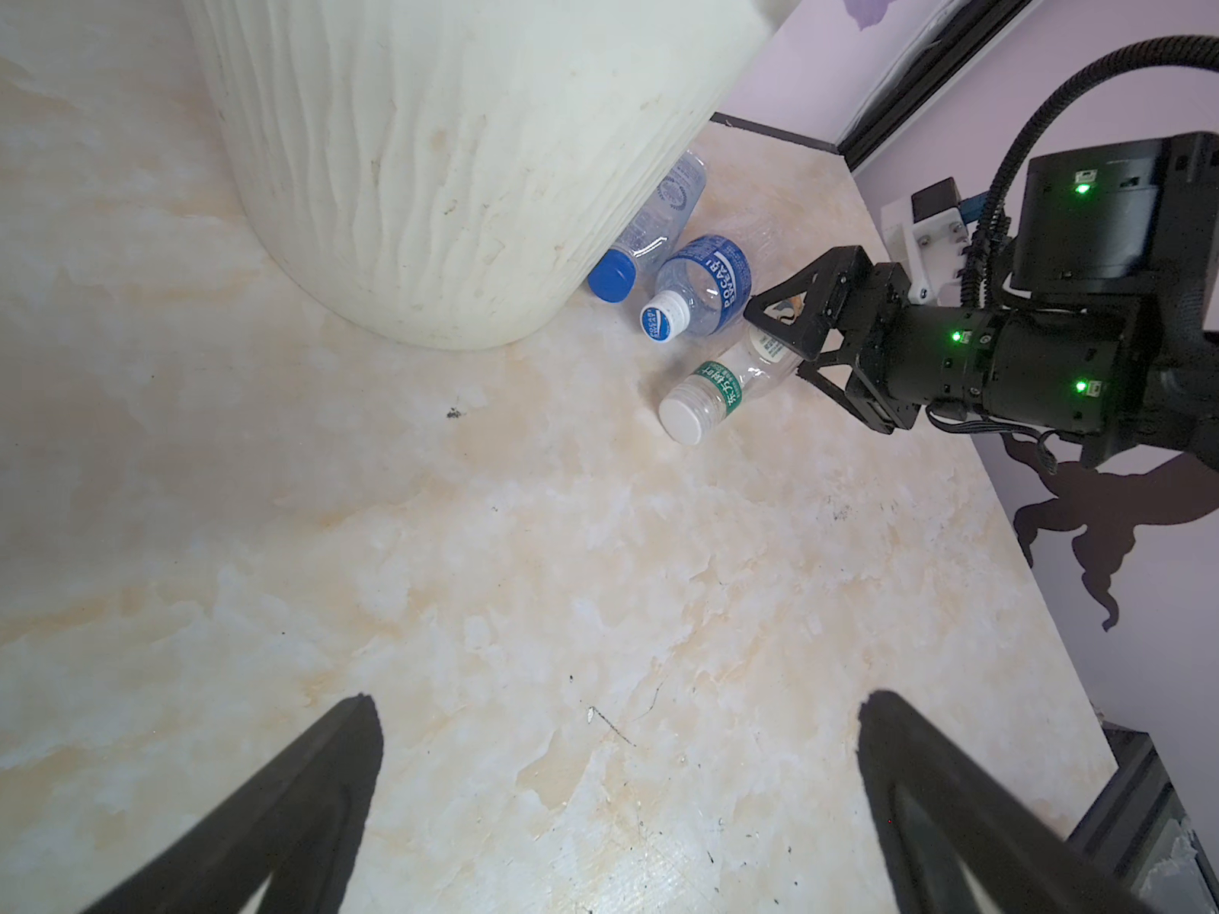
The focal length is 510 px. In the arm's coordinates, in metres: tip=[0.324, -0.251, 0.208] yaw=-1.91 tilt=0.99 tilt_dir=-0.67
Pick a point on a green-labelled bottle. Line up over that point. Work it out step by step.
Green-labelled bottle: at (721, 383)
Where the gripper would land: (432, 712)
Gap right in the picture: about 0.162 m
Gap up in the picture: about 0.191 m
Picture right, in the arm's axes = (cos(yaw), sin(yaw)) = (cos(-1.91), sin(-1.91)) = (-0.333, -0.943)
Picture up, in the arm's axes = (-sin(yaw), cos(yaw)) = (0.943, -0.333)
Move = gap right * picture right + gap up * picture up = 0.162 * (-0.333, -0.943) + 0.191 * (0.943, -0.333) = (0.126, -0.216) m
Target = tip + move = (0.324, -0.251) + (0.126, -0.216) = (0.450, -0.467) m
Distance to move = sqrt(0.126^2 + (-0.216)^2) = 0.250 m
Lined up before moving (within 0.02 m)? 0.250 >= 0.02, so no
